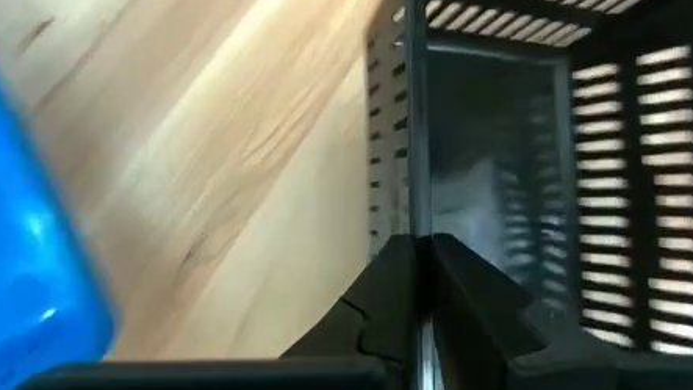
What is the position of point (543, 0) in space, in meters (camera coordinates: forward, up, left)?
(0.159, 0.063, -0.064)

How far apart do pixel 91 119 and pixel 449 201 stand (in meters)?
0.126

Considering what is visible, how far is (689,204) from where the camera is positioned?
15.2 centimetres

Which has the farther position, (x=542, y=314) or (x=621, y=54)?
(x=621, y=54)

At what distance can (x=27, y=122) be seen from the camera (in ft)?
0.549

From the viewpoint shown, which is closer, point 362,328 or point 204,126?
point 362,328

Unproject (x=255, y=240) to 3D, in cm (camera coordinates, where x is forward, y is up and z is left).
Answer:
(17.7, -1.5, 3.1)

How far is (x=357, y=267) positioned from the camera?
0.603 ft

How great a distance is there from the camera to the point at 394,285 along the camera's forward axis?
0.262ft

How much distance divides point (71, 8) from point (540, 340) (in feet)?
0.606

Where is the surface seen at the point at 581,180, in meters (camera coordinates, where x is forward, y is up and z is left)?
(0.190, 0.005, -0.090)

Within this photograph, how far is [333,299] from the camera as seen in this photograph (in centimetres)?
18.0

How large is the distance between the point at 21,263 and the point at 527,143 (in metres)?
0.176

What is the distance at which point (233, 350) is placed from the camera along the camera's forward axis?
0.558 ft

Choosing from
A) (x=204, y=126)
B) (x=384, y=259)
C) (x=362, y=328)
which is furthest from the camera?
(x=204, y=126)

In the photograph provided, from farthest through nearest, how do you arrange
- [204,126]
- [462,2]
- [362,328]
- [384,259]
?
[204,126], [462,2], [384,259], [362,328]

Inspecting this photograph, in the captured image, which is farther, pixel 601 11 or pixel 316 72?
pixel 316 72

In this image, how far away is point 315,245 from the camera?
18.2 centimetres

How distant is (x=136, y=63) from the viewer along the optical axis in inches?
7.02

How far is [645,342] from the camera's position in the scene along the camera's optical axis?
0.165 m

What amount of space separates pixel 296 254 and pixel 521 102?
10.1 centimetres

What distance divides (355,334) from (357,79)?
145 millimetres

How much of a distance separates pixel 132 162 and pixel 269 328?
0.237ft
